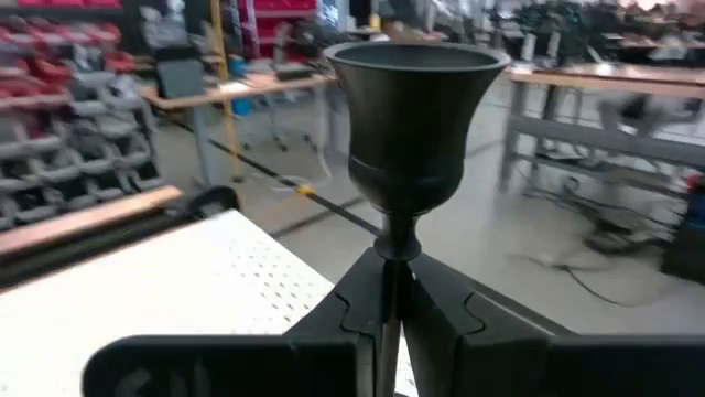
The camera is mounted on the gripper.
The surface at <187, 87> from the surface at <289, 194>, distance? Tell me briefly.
Straight line: 0.95 meters.

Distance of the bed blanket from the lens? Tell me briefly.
The camera can't see the bed blanket from here.

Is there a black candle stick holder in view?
yes

